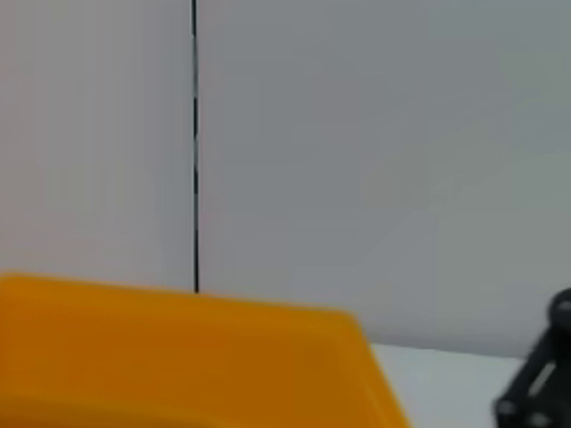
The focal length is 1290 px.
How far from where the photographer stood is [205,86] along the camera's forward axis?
0.937m

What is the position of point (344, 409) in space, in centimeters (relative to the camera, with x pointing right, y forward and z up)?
(2.6, 58.9, -8.9)

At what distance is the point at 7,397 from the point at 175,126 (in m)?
0.448

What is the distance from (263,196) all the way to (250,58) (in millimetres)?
100

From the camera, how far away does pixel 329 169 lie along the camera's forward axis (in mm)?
920

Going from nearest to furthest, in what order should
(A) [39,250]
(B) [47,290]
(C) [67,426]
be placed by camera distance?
1. (C) [67,426]
2. (B) [47,290]
3. (A) [39,250]

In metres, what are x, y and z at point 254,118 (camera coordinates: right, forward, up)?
(-0.022, 0.931, 0.069)

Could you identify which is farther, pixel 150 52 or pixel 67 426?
pixel 150 52

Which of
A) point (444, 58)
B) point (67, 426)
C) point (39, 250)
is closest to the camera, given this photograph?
point (67, 426)

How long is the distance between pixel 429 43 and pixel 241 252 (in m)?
0.209

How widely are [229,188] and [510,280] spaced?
0.214m

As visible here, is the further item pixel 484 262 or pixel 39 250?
pixel 484 262

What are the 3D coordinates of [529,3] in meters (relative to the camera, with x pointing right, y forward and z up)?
(0.162, 0.852, 0.141)

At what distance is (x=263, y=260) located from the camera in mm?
951

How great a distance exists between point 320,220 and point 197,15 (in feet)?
0.557

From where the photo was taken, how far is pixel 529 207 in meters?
0.879

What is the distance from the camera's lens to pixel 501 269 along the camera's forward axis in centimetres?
89.4

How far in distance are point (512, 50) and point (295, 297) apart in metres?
0.241

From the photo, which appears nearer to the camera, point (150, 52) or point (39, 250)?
point (39, 250)

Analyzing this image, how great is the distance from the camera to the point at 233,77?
92.9cm

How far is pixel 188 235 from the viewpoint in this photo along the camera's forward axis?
3.161 ft

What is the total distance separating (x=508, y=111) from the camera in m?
0.871

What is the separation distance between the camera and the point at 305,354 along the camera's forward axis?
0.591m
